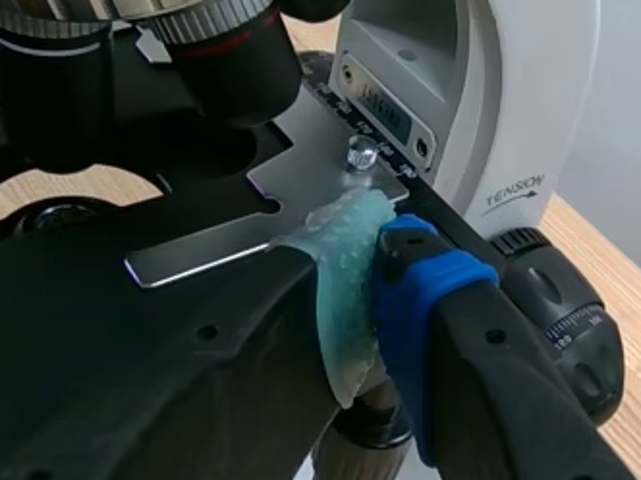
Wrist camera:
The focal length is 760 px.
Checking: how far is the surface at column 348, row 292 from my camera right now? Around 0.120 m.
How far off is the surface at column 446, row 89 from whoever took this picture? Around 0.199 m.
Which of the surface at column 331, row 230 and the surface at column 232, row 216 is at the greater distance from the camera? The surface at column 232, row 216.
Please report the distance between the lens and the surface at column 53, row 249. Around 0.160 m.
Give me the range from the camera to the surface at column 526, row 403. Around 0.077 m.
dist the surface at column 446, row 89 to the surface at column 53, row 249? Around 0.104 m.
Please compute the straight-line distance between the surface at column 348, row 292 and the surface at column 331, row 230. Around 0.010 m.
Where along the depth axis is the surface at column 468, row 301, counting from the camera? Around 0.099 m.
